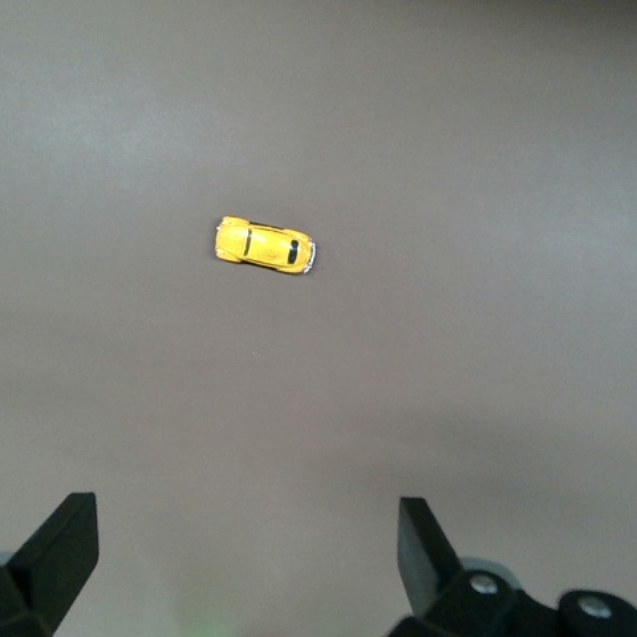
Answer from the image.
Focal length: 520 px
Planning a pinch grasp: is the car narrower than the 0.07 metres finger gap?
yes
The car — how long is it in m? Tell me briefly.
At full length, the car measures close to 0.111 metres.
